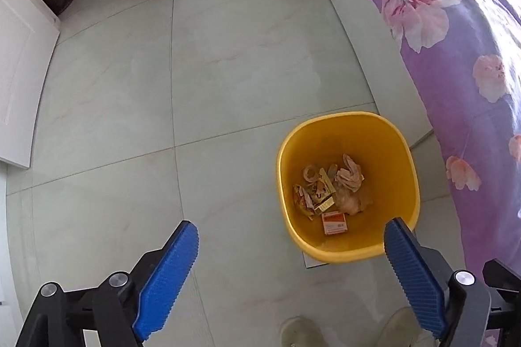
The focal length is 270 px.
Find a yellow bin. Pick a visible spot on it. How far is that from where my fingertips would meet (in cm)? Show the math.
Where the fingertips would meet: at (291, 221), depth ≈ 13.1 cm
Yellow bin: at (368, 137), depth ≈ 48.4 cm
Forward = object depth − fingertip depth = 48.4 − 13.1 = 35.3 cm
Right of the fingertips ≈ 13.9 cm
Down from the fingertips ≈ -5.9 cm
Total distance = √(forward² + right² + down²) = √(35.3² + 13.9² + (-5.9)²) = 38.4 cm
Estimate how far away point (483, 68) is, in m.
0.337
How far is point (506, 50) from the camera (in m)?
0.328
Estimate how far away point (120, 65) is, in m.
0.917
